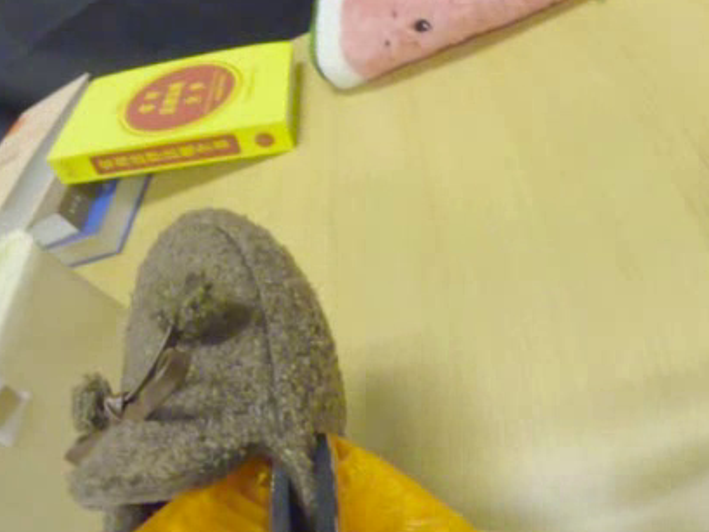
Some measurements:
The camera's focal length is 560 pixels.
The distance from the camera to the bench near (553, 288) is 30.8 cm.
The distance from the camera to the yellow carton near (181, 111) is 53.6 cm.
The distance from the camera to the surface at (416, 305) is 34.6 cm.
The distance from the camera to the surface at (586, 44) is 42.9 cm.
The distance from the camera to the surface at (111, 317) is 38.0 cm.
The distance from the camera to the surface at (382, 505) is 11.3 cm.
